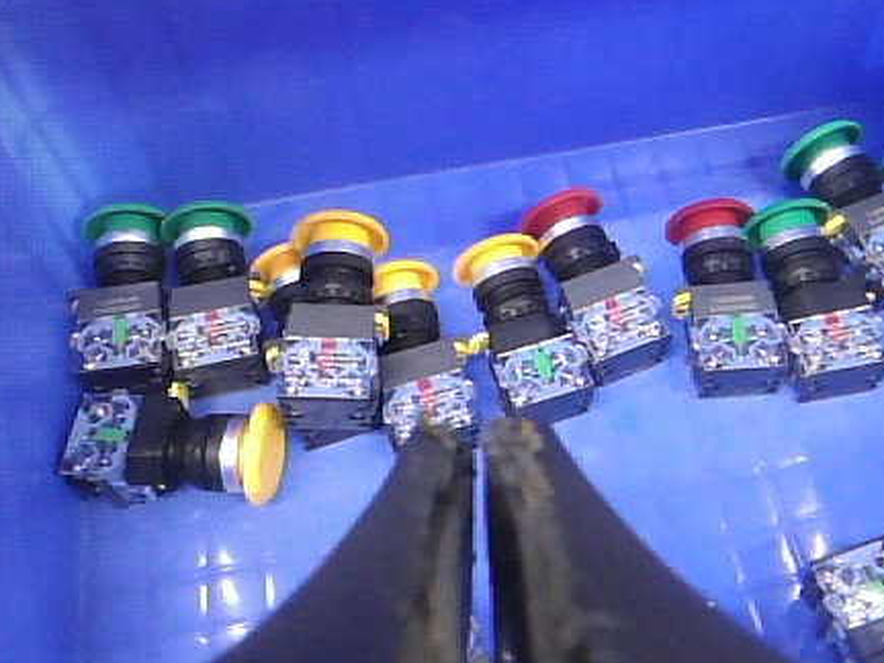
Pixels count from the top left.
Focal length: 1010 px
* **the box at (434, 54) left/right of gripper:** left
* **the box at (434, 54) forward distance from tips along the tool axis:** 12.2 inches
